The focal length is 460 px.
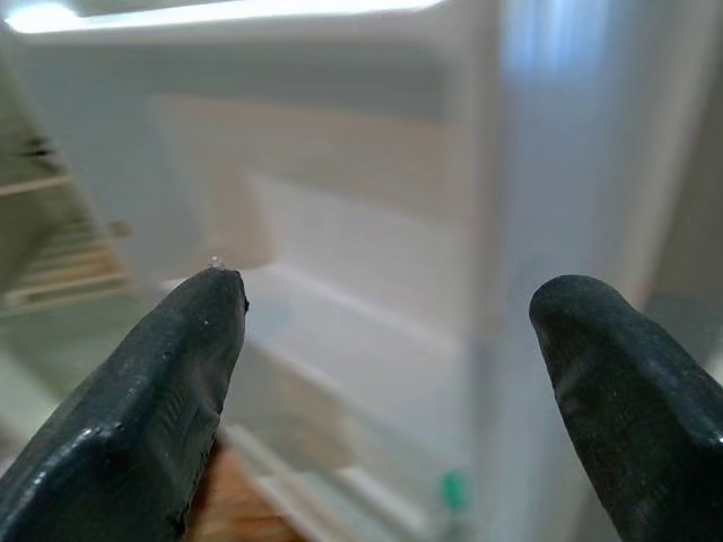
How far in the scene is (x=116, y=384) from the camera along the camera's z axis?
0.202 ft

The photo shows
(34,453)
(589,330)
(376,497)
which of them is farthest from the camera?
(376,497)

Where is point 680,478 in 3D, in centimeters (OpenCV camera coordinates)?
(4.2, 2.8, 6.0)

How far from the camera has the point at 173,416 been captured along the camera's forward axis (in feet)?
0.211

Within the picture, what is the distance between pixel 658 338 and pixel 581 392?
18 millimetres

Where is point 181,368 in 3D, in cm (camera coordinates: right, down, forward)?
(-2.6, 1.5, 6.8)

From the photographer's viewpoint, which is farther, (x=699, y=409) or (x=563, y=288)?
(x=563, y=288)

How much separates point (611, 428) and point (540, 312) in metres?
0.029

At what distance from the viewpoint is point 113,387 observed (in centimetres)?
6.1

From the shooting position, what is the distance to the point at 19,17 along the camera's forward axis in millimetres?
295

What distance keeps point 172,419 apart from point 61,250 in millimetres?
950

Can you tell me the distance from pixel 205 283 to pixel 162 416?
0.031 meters

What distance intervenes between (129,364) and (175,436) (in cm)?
1.2

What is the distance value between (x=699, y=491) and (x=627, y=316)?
1.09 inches

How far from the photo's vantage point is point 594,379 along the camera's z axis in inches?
3.09

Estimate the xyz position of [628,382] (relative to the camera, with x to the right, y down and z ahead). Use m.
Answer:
(0.041, 0.018, 0.069)

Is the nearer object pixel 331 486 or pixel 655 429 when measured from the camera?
pixel 655 429

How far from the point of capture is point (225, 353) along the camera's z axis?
0.280ft

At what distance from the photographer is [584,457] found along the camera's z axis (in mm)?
82

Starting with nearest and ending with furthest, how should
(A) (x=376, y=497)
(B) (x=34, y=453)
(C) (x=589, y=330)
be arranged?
(B) (x=34, y=453)
(C) (x=589, y=330)
(A) (x=376, y=497)

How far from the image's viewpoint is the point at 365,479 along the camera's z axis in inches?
20.43

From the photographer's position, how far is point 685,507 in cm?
6.0
